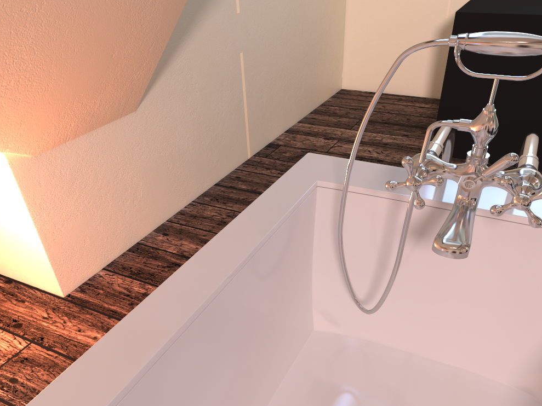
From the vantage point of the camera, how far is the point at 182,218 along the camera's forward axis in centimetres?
231

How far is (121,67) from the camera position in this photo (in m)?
1.58

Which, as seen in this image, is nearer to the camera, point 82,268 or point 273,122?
point 82,268

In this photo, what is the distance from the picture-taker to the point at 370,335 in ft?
3.88

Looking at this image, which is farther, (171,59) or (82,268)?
(171,59)

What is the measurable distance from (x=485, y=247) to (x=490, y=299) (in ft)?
0.40

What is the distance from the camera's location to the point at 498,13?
7.75 feet

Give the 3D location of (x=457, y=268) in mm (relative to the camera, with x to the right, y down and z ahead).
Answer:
(404, 142, 1046)

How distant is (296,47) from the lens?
3148mm

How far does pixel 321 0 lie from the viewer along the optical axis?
11.0 ft

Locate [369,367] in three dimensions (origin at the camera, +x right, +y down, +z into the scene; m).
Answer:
(0.23, 0.38, 1.11)

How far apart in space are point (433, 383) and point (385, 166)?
510 millimetres

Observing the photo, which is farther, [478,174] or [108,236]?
[108,236]

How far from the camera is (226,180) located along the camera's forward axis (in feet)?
8.67

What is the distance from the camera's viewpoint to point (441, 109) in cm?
270

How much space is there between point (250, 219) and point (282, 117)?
2.29 m

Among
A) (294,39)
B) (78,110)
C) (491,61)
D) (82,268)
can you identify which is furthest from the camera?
(294,39)

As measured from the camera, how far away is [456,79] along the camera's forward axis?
2586mm

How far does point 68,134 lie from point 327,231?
0.99 metres

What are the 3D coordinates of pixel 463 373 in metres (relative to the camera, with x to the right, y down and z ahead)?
(0.44, 0.39, 1.09)

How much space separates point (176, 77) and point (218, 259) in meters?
1.46

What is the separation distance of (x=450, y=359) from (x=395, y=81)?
3.11 m

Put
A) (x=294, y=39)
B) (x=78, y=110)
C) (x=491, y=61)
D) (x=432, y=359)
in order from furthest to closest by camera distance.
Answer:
(x=294, y=39) > (x=491, y=61) > (x=78, y=110) > (x=432, y=359)
